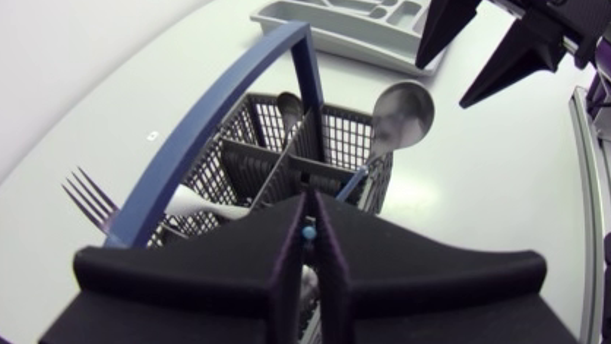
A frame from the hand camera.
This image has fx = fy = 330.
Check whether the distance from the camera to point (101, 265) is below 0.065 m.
yep
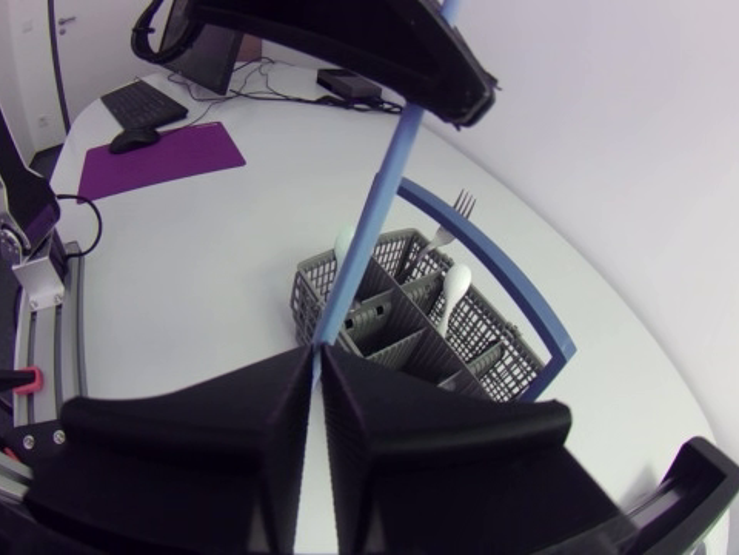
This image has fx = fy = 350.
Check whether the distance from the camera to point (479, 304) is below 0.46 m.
yep
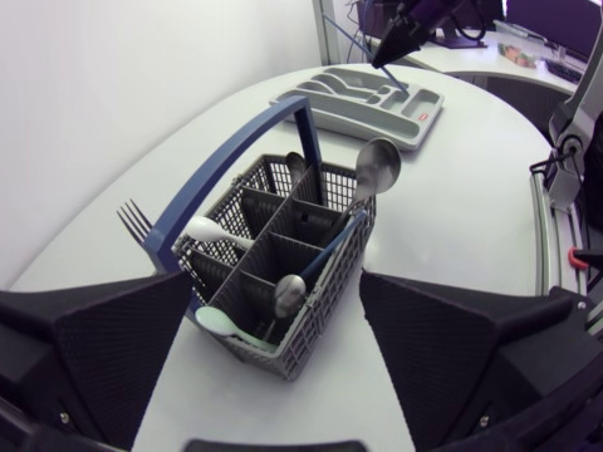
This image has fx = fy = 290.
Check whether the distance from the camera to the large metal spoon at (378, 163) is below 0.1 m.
nope
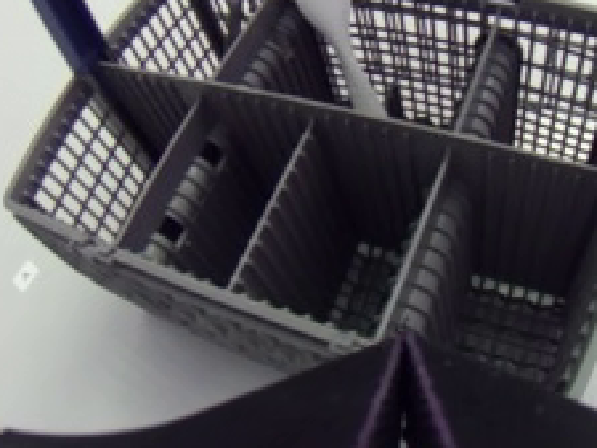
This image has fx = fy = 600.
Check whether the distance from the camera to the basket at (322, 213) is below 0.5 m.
yep
